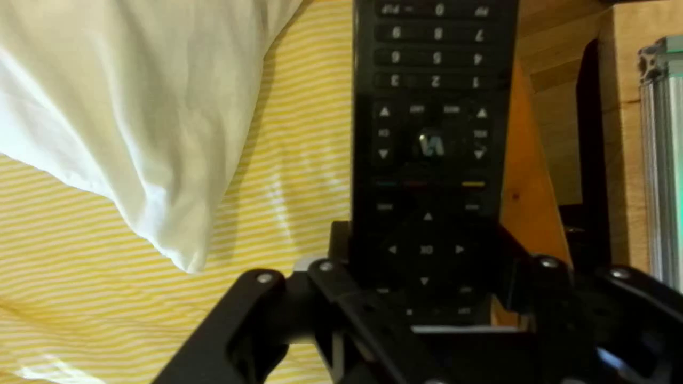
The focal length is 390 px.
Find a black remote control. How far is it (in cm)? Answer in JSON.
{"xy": [433, 46], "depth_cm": 12.9}
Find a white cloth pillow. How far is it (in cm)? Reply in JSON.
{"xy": [131, 72], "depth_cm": 27.6}
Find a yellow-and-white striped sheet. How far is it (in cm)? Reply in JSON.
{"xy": [103, 307], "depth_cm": 39.4}
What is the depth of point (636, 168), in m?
0.403
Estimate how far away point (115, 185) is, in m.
0.299
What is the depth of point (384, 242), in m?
0.141
